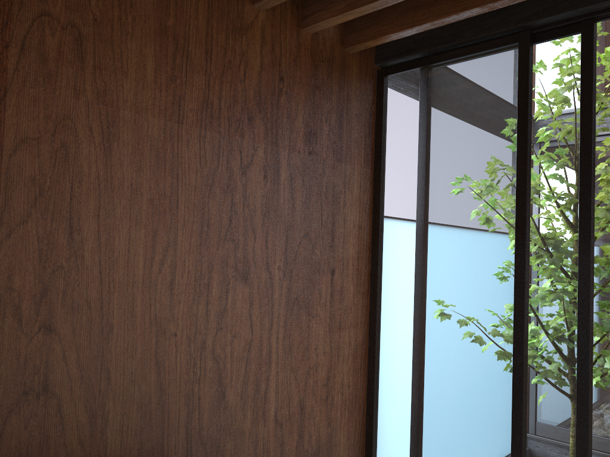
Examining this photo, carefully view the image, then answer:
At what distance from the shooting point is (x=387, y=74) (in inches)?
104

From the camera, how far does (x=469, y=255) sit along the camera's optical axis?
7.53 feet

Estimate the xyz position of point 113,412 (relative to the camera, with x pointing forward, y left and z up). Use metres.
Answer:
(1.66, 0.63, -0.57)

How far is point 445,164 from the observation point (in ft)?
7.88

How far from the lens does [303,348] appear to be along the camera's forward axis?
2.28 meters

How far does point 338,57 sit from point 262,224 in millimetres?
913

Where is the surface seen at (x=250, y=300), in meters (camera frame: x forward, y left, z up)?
(2.07, 0.25, -0.27)

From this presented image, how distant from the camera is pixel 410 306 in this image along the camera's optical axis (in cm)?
248

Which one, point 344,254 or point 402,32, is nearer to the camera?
point 402,32

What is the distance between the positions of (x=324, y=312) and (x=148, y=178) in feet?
3.35

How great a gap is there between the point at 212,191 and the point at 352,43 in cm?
105

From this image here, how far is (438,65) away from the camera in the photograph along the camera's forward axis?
246 centimetres

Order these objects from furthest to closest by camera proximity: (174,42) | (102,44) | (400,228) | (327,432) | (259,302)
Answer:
(400,228)
(327,432)
(259,302)
(174,42)
(102,44)

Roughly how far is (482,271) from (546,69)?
2.85ft

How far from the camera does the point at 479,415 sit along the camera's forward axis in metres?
2.22

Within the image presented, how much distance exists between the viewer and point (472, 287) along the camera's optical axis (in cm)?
228

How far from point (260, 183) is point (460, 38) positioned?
1120mm

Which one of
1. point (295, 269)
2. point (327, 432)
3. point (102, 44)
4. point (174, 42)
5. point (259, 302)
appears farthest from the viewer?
point (327, 432)

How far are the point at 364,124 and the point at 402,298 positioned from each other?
87 cm

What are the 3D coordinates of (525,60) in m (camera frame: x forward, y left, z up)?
(2.16, -0.87, 0.70)

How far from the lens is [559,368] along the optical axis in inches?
81.2

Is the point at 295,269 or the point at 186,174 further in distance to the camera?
the point at 295,269

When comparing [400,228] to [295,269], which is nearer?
[295,269]
